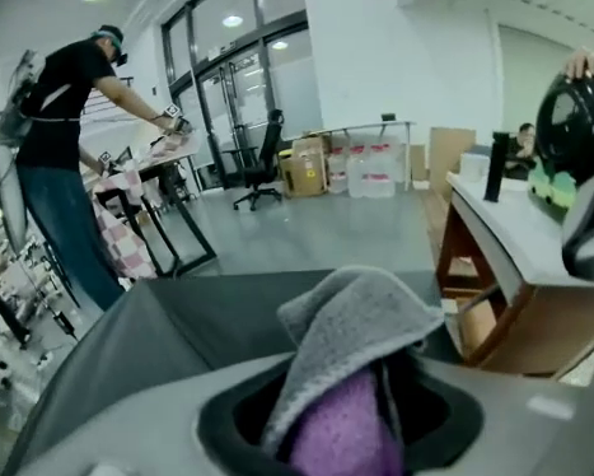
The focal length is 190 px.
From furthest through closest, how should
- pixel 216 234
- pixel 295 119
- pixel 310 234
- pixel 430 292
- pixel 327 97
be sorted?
pixel 295 119
pixel 327 97
pixel 216 234
pixel 310 234
pixel 430 292

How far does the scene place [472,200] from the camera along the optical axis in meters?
0.37

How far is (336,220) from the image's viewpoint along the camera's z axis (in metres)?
1.61

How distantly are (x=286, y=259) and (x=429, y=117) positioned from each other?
8.333 feet

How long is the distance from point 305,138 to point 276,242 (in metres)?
1.76

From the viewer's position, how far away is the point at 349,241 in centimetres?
127.1

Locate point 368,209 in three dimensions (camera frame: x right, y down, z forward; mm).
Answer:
(654, -276, 1702)

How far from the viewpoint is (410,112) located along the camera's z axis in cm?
202.5

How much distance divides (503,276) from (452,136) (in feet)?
8.66

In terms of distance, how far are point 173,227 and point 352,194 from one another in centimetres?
251.5

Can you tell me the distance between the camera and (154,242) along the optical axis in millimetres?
2283

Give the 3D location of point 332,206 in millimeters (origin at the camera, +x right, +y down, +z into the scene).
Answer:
(358, -323, 1939)

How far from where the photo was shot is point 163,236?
150.2cm

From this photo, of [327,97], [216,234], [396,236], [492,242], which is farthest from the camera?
[327,97]

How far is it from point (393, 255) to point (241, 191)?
3.28 metres

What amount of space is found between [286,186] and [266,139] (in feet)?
2.08

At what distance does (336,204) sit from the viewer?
6.494ft

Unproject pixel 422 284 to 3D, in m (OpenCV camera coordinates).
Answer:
(0.589, 0.214, 0.766)

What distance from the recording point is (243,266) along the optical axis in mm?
1291

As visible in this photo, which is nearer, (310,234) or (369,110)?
(310,234)

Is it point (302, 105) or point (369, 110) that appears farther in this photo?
point (302, 105)

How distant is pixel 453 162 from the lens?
6.349 ft
